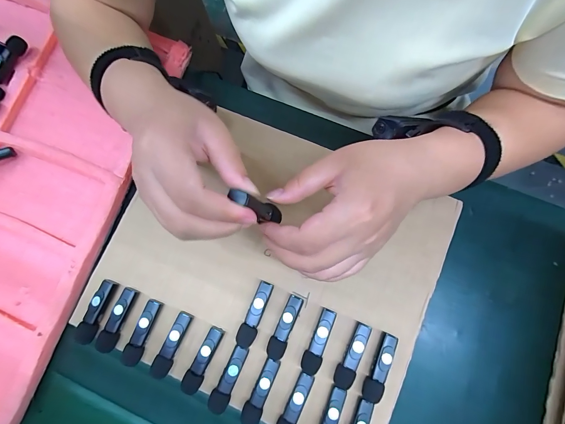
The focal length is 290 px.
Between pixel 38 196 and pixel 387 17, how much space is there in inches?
16.55

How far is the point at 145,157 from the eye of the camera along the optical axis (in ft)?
0.577

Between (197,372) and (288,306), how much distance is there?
111 mm

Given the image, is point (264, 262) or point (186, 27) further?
point (186, 27)

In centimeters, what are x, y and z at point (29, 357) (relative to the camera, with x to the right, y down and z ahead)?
(-27.0, 15.4, 30.9)

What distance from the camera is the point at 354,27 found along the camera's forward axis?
0.764ft

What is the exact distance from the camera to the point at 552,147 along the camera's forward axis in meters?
0.273

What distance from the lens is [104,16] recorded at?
29.1cm

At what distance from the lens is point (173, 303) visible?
31.2cm

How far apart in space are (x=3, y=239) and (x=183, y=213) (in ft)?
1.056

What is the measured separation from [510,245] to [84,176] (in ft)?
1.704

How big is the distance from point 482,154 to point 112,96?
307 millimetres

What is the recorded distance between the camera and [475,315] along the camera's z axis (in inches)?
13.01

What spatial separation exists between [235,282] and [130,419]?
20.0cm

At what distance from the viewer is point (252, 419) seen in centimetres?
28.0

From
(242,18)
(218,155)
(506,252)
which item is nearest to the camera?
(218,155)

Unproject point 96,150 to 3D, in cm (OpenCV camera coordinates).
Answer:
(-23.1, -7.6, 36.0)

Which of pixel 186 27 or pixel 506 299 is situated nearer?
pixel 506 299

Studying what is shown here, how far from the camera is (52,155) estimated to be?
35.7 centimetres

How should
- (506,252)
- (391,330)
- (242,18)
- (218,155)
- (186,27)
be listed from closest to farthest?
1. (218,155)
2. (242,18)
3. (391,330)
4. (506,252)
5. (186,27)

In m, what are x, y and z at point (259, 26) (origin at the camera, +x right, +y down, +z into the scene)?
(-0.022, -0.172, 0.270)

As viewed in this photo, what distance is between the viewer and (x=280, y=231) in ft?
0.664

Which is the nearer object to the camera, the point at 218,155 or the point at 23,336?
the point at 218,155
